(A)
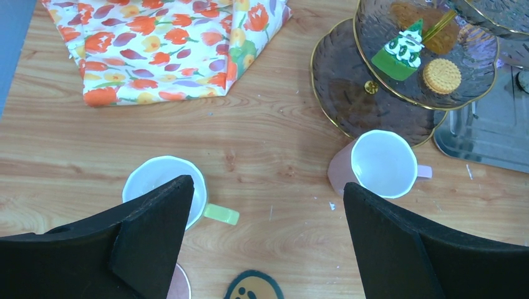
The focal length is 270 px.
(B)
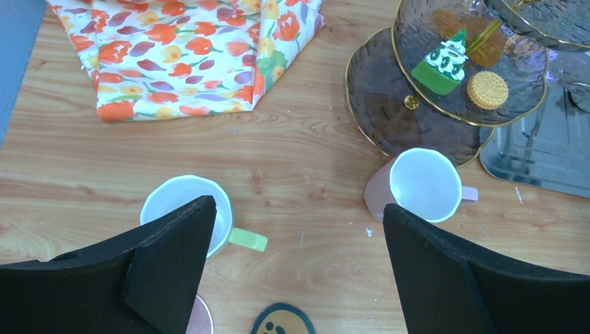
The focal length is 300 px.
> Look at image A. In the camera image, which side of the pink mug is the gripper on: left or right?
left
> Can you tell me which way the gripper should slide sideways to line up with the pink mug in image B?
right
